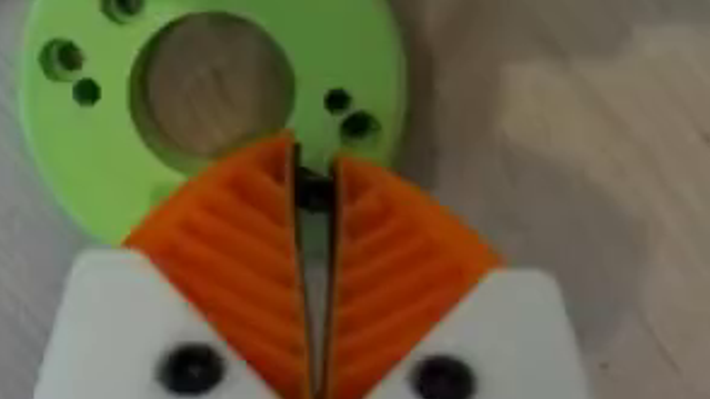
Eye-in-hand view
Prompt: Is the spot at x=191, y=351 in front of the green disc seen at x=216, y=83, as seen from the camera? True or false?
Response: true

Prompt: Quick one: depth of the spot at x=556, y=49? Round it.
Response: The z-distance from the camera to the spot at x=556, y=49 is 0.22 meters.

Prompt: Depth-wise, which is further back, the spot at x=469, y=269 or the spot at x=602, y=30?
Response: Between the spot at x=469, y=269 and the spot at x=602, y=30, the greater distance from the camera belongs to the spot at x=602, y=30.

